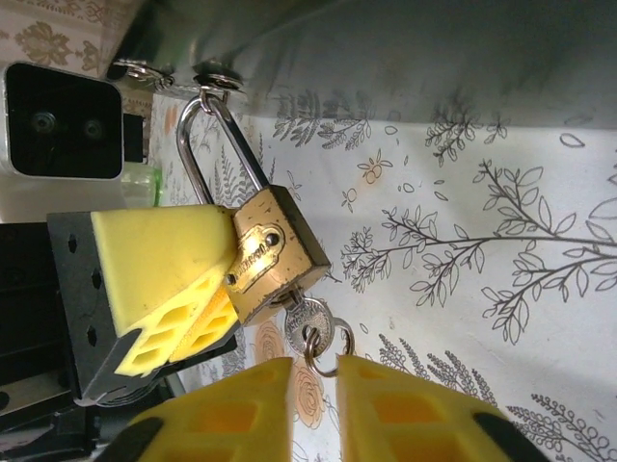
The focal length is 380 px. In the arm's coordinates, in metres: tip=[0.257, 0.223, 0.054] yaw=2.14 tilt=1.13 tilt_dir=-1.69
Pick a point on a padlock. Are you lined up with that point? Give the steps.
Padlock: at (273, 255)
Where the gripper would land if lowered straight down: (433, 357)
Error right in the image ≈ 0.000 m
Error up in the image ≈ 0.028 m
Image right, in the arm's axes = (cos(yaw), sin(yaw)) = (cos(2.14), sin(2.14)) = (-0.539, 0.842)
Image up, in the arm's axes = (-sin(yaw), cos(yaw)) = (-0.842, -0.539)
Move = error right * image right + error up * image up = 0.000 * (-0.539, 0.842) + 0.028 * (-0.842, -0.539) = (-0.024, -0.015) m
Goal = tip + move = (0.257, 0.223) + (-0.024, -0.015) = (0.233, 0.208) m
Distance to move = sqrt((-0.024)^2 + (-0.015)^2) = 0.028 m
Lined up (within 0.02 m)? 0.028 >= 0.02, so no
